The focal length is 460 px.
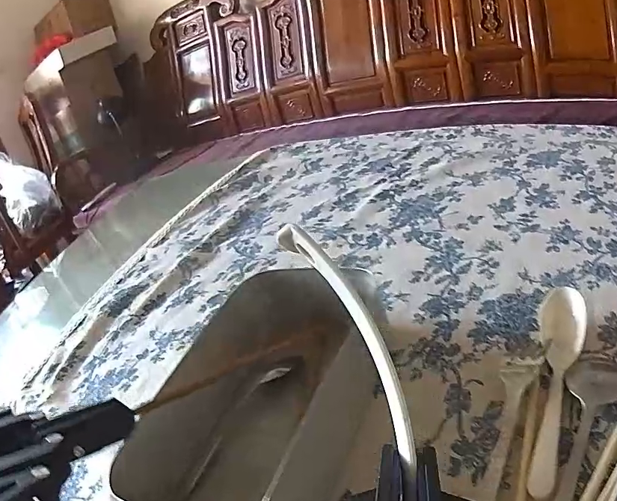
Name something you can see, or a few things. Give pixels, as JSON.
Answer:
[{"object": "white ladle", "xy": [370, 329]}]

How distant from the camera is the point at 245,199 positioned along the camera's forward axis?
704 mm

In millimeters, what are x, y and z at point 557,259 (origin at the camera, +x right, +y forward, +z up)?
(207, 347, -1)

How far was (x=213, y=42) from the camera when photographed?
5.666ft

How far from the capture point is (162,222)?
0.77 m

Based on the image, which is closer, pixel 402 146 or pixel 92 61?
pixel 402 146

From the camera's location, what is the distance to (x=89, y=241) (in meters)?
0.89

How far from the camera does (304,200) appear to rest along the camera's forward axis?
24.45 inches

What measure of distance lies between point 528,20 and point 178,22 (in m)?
1.39

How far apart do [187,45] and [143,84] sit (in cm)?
35.0

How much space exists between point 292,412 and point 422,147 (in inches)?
18.89

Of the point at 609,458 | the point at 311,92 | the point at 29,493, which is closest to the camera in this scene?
the point at 29,493

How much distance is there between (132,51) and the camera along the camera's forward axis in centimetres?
201.1

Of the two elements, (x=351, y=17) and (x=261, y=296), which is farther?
(x=351, y=17)

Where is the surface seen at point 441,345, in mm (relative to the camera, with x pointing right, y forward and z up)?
(93, 308, -66)

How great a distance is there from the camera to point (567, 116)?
3.104 feet

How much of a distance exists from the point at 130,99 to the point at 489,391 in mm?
2158

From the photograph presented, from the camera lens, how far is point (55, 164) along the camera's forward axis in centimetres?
180.6
